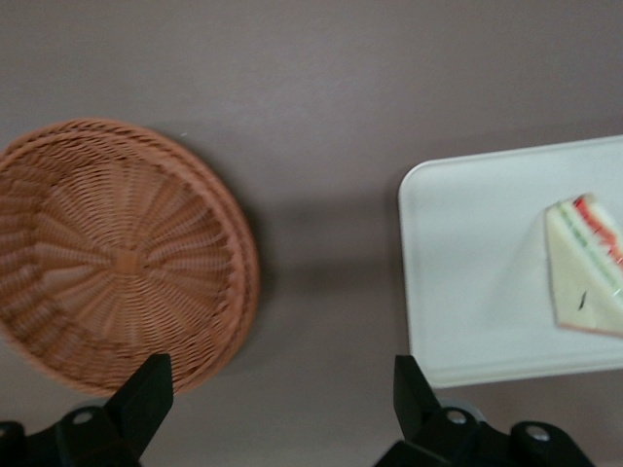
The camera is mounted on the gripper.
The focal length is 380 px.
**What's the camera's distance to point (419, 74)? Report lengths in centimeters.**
37.3 cm

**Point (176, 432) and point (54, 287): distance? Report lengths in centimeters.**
23.4 cm

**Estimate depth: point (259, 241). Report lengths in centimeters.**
41.8 cm

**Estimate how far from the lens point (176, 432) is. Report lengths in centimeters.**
48.3 cm

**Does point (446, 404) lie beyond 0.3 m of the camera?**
yes

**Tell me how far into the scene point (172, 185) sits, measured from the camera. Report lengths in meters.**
0.389 m

